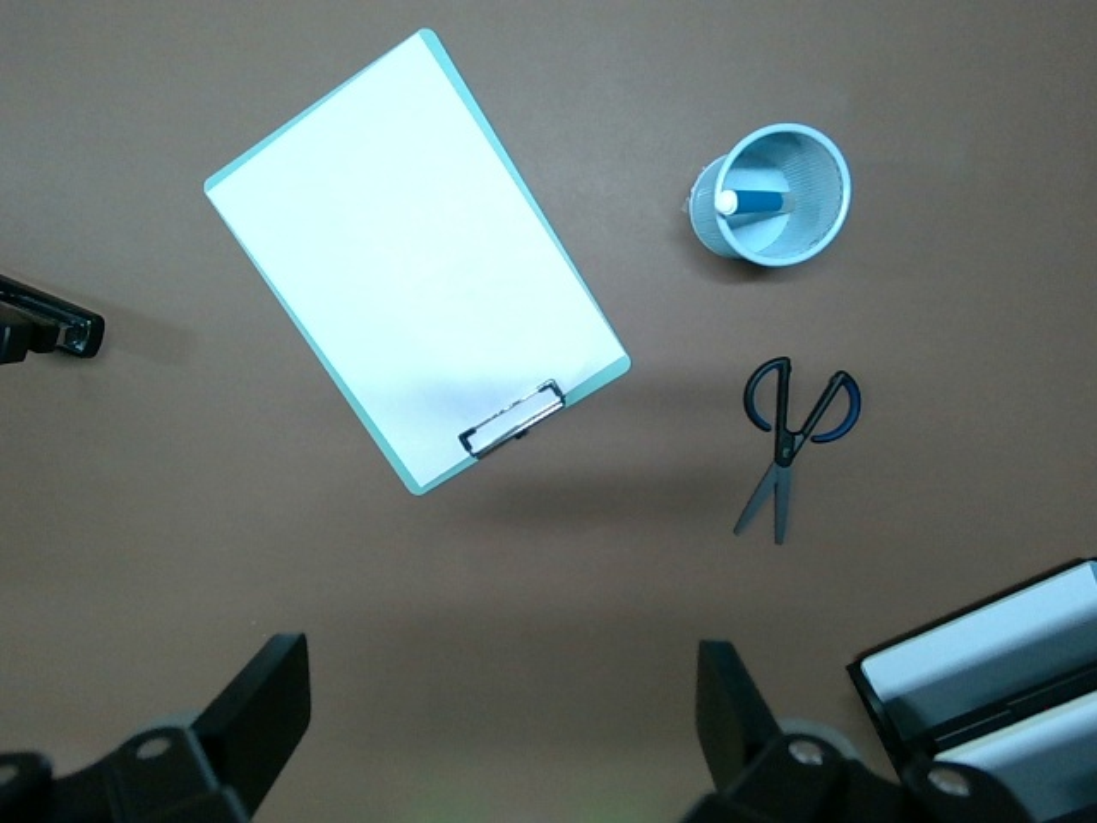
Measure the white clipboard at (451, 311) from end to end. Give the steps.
Real span ≈ 30.5 cm
Opposite edges: (314, 105), (528, 426)
Apparent span = √((528 − 314)² + (426 − 105)²) = 386 px
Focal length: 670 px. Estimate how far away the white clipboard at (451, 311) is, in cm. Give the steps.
Distance from the camera = focal length × real span ÷ apparent span = 670 × 30.5 ÷ 386 = 52.9 cm
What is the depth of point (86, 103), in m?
0.52
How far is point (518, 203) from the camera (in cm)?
52.8
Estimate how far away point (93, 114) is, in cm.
52.0
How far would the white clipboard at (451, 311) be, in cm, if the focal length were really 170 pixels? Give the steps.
Distance from the camera = focal length × real span ÷ apparent span = 170 × 30.5 ÷ 386 = 13.4 cm
